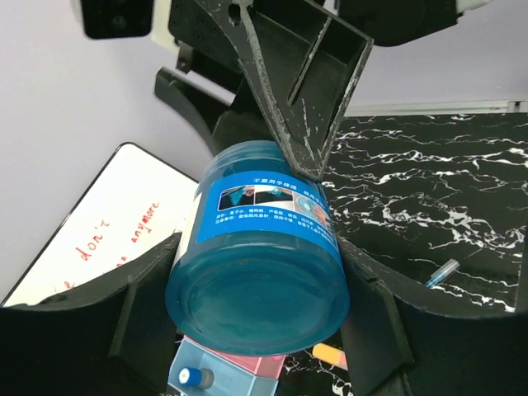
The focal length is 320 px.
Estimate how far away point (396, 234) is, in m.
0.576
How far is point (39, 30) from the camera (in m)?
0.552
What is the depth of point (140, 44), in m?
0.696
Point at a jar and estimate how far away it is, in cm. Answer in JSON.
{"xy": [257, 284], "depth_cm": 10.2}
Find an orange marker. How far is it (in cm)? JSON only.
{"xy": [331, 355], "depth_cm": 49.8}
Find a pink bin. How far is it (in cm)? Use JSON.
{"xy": [268, 367], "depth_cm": 50.5}
